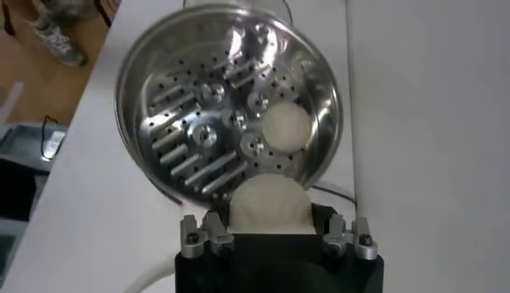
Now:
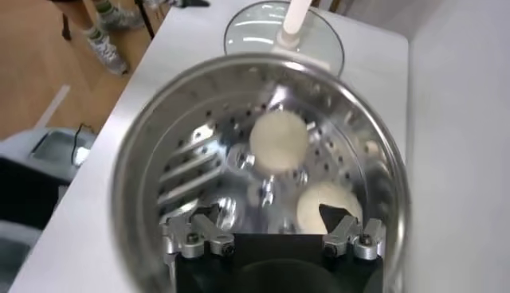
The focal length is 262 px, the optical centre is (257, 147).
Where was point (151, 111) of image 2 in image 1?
[135, 54]
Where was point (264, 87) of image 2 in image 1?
[225, 37]
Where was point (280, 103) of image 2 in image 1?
[240, 50]
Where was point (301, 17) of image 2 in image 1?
out of view
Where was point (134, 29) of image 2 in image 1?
[85, 18]
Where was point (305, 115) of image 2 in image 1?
[259, 57]
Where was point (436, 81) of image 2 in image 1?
[366, 30]
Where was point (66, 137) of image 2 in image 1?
[32, 131]
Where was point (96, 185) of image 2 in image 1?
[85, 146]
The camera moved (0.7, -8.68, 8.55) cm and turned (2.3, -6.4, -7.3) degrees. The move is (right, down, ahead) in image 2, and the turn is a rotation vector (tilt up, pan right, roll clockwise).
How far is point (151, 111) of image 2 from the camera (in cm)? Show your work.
In image 1: (135, 54)
Lens distortion: small
Without the rotation = (135, 54) rotated by (-2.3, 6.4, 7.3) degrees = (182, 57)
Shift in y = 57 − 111 = -54 px
Pixels from centre = 57 − 147 = -90 px
Depth = (focal length × move down − pixels from centre × move ahead) ÷ shift = (262 × (-8.68) − (-90) × 8.55) ÷ (-54) = (-2274.16 − (-769.5)) ÷ (-54) = -1504.66 ÷ (-54) = 27.9 cm
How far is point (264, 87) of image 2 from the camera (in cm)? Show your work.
In image 1: (225, 37)
Lens distortion: small
Without the rotation = (225, 37) rotated by (-2.3, 6.4, 7.3) degrees = (268, 48)
Shift in y = 48 − 87 = -39 px
Pixels from centre = 48 − 147 = -99 px
Depth = (focal length × move down − pixels from centre × move ahead) ÷ shift = (262 × (-8.68) − (-99) × 8.55) ÷ (-39) = (-2274.16 − (-846.45)) ÷ (-39) = -1427.71 ÷ (-39) = 36.6 cm
